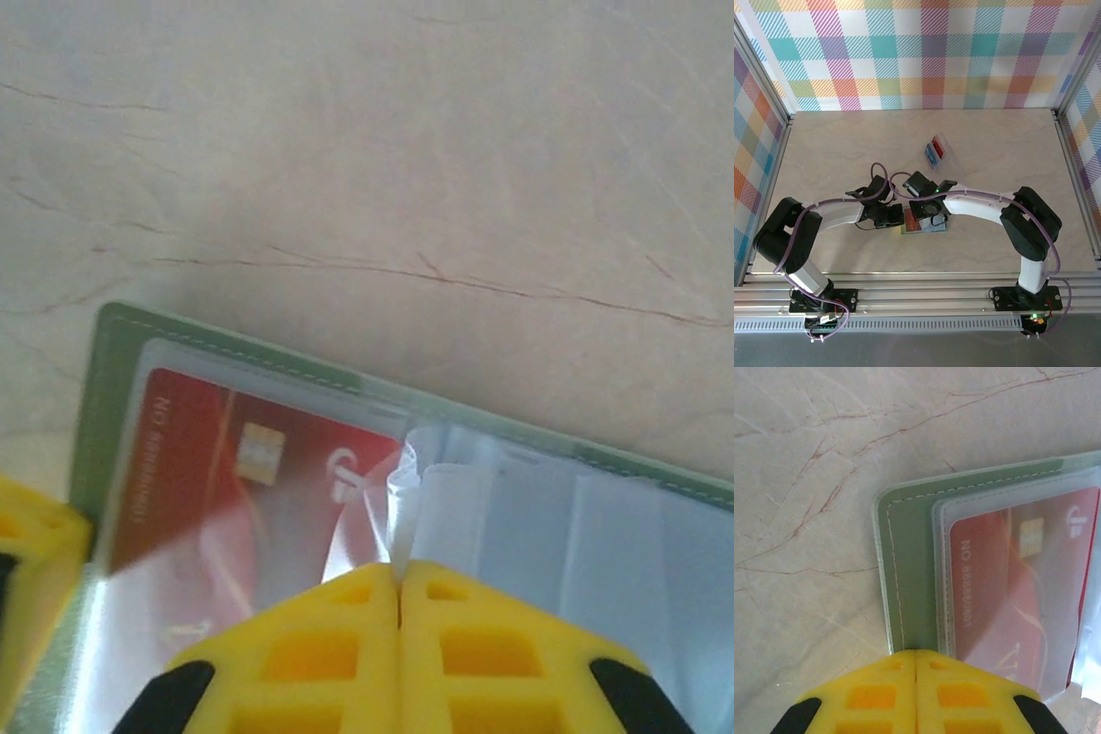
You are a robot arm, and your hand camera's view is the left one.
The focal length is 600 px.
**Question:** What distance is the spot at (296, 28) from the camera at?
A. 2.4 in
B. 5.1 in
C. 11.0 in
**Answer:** B

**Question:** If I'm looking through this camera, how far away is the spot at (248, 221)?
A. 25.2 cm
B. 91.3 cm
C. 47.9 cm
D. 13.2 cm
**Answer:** D

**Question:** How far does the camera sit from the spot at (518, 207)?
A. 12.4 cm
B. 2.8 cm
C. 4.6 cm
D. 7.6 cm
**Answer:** A

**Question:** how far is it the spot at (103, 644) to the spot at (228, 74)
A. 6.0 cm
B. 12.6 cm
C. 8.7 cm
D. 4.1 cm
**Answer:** B

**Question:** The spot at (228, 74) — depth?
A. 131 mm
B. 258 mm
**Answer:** A

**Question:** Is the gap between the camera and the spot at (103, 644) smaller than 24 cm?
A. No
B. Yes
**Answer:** B

